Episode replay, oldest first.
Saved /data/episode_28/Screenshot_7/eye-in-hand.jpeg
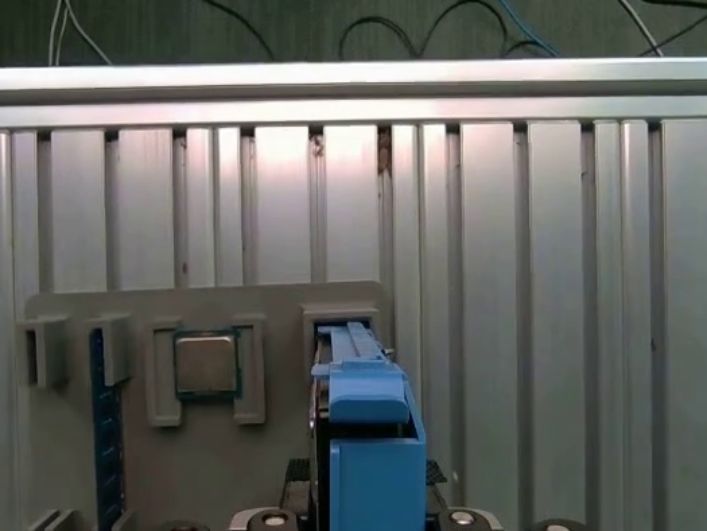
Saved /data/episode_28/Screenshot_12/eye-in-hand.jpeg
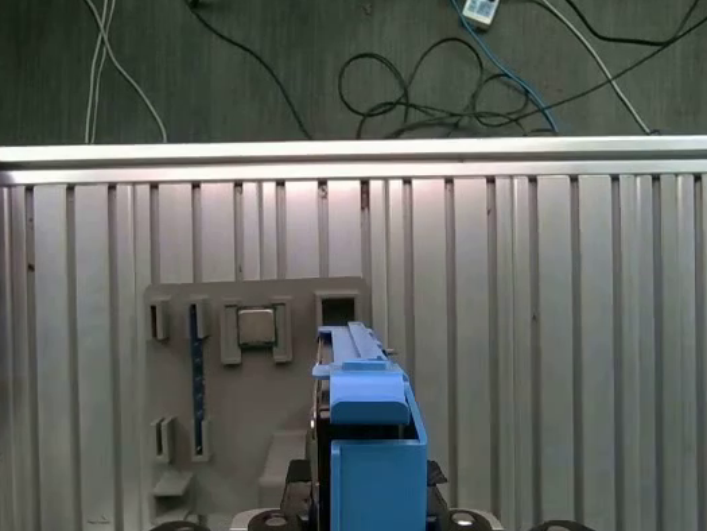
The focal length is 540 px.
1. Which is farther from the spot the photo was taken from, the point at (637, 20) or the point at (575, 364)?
The point at (637, 20).
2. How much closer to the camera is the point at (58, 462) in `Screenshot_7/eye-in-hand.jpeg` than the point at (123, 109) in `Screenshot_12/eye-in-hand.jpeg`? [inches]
40.6 in.
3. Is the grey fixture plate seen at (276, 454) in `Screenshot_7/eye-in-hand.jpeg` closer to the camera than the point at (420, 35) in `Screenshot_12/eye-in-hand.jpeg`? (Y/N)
Y.
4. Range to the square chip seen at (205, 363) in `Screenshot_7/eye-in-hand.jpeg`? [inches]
11.2 in.
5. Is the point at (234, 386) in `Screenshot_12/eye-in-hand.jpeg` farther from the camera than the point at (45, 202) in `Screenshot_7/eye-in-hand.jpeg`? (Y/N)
Y.
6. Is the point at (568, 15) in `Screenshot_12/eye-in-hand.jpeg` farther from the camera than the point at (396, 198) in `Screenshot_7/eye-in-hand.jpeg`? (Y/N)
Y.
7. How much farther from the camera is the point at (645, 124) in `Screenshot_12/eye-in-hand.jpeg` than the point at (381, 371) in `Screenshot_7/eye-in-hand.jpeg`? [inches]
50.2 in.
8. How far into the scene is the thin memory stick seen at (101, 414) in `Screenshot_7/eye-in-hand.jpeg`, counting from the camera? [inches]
10.8 in.
